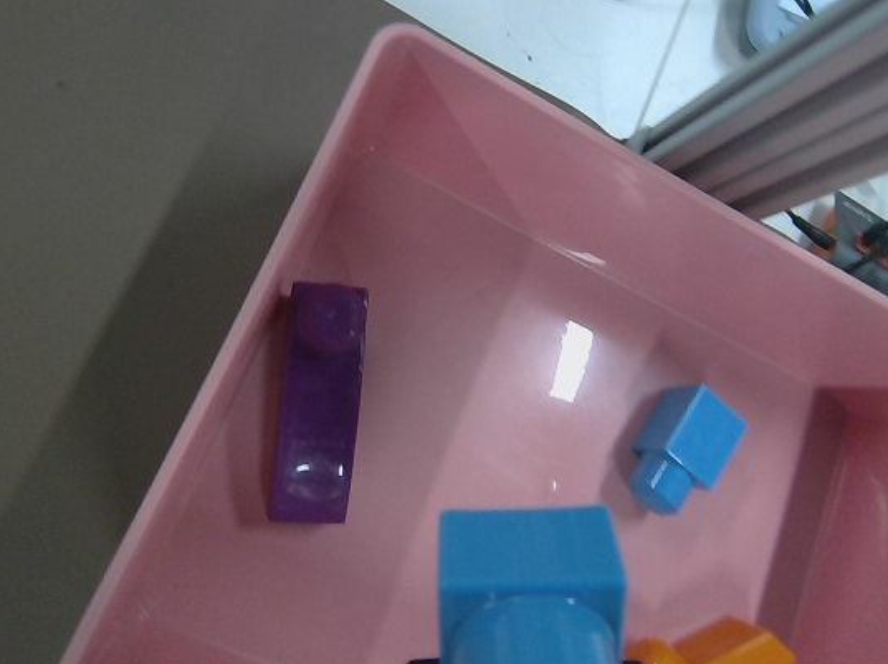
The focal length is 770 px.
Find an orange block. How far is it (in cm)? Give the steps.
Location: (733, 651)
Edge pixels: (677, 650), (789, 650)
Size in pixels = 789 - 677 = 112 px
Real size: about 5.2 cm
Distance from the camera = focal length * real size / size in pixels = 770 * 5.2 / 112 = 35.8 cm
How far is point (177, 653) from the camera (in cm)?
30.4
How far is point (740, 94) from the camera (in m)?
0.309
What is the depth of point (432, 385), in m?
0.359
